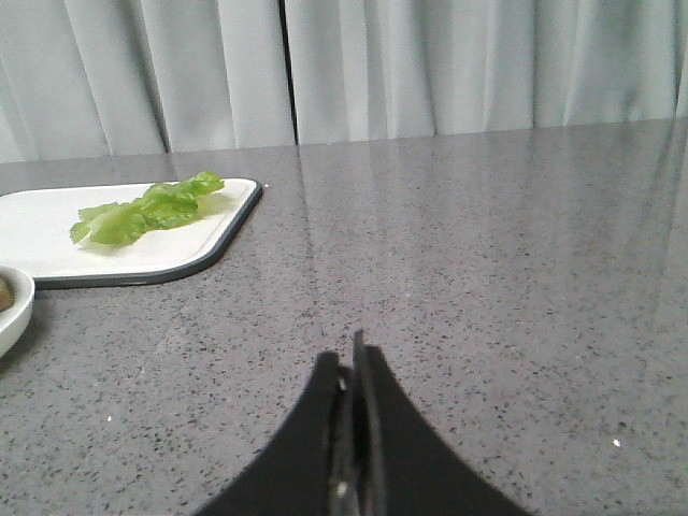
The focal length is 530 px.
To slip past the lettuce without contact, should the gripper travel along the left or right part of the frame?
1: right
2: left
1
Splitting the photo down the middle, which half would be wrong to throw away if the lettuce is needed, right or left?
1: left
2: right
1
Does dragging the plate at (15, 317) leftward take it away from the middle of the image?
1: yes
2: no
1
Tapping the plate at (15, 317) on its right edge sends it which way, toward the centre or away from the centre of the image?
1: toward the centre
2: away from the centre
2
